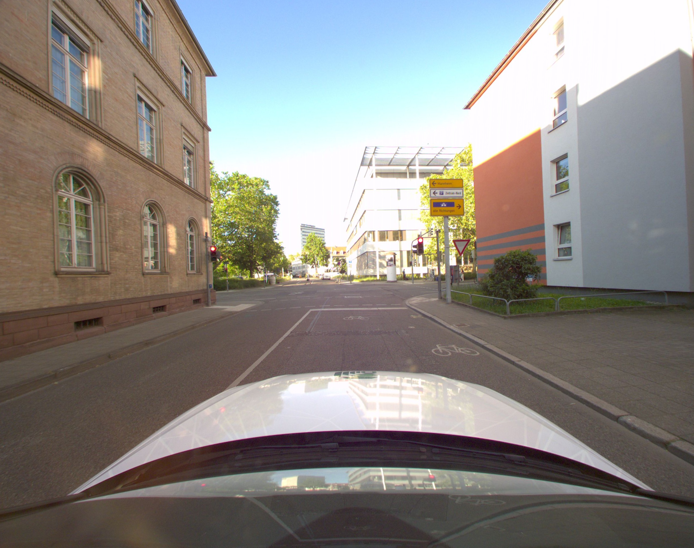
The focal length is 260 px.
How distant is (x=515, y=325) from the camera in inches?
261

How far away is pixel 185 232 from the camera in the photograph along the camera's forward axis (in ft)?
40.6

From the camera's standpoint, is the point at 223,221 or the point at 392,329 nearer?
the point at 392,329

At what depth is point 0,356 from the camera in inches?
200

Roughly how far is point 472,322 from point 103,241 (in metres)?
11.2

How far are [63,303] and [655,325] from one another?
14.0 m

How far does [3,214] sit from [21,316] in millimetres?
2116

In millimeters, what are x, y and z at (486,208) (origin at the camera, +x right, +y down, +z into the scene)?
(8308, -3872, 16022)

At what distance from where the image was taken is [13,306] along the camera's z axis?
5.45 meters

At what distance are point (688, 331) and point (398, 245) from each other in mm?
42940

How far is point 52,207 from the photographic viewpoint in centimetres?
629

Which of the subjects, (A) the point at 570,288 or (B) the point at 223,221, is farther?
(B) the point at 223,221

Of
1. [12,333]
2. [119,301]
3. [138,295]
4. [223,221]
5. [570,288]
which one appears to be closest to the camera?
[12,333]

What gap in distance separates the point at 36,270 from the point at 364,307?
390 inches

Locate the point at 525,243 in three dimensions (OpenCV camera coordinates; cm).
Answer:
(871, -144, 1303)

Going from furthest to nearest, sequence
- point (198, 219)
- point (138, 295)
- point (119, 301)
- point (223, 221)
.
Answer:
point (223, 221), point (198, 219), point (138, 295), point (119, 301)

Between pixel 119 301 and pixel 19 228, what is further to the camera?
pixel 119 301

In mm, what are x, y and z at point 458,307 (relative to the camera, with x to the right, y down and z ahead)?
(4152, 1338, 10118)

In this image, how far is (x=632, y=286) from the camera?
853 cm

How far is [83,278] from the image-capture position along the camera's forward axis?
7071mm

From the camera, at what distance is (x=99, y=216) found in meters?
7.77

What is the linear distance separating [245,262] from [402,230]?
2812 centimetres

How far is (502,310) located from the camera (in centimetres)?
808
